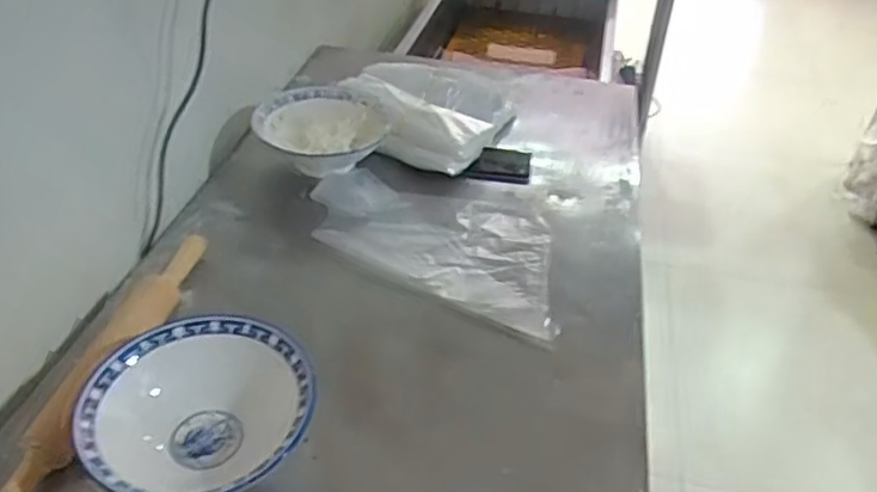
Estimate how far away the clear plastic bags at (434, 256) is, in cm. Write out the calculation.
Opposite edges: (310, 192), (548, 290)
Physical size: about 32.7 cm
Size in the image = sqrt((548 - 310)^2 + (290 - 192)^2) = 257 px
Focal length: about 710 px
Distance = focal length * physical size / size in the image = 710 * 32.7 / 257 = 90.3 cm
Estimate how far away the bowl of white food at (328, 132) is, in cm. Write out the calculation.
Opposite edges: (250, 126), (389, 126)
Physical size: about 20.0 cm
Size in the image = 389 - 250 = 139 px
Distance = focal length * physical size / size in the image = 710 * 20.0 / 139 = 102.2 cm
